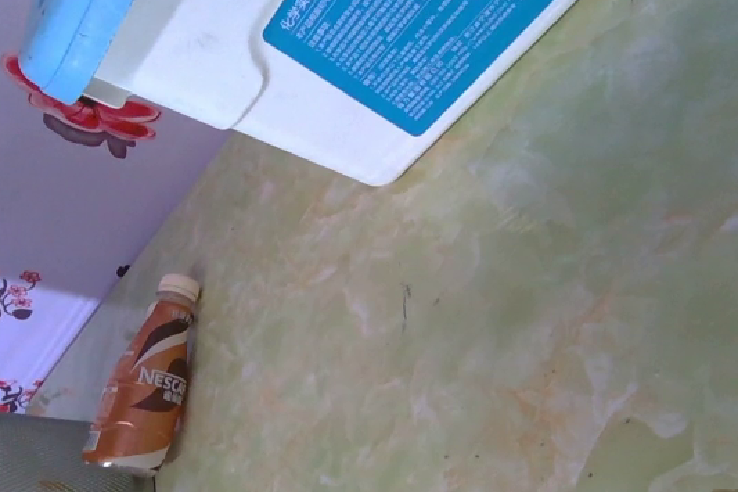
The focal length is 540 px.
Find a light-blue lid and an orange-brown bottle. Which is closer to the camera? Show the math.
Light-blue lid: pixel (76, 17), depth ≈ 18.2 cm
Orange-brown bottle: pixel (135, 428), depth ≈ 39.9 cm
Comparison: 18.2 < 39.9
Answer: light-blue lid
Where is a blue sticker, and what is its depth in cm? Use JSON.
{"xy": [402, 45], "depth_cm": 24.5}
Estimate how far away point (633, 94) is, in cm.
23.1
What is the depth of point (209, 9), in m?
0.203
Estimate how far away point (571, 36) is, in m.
0.262
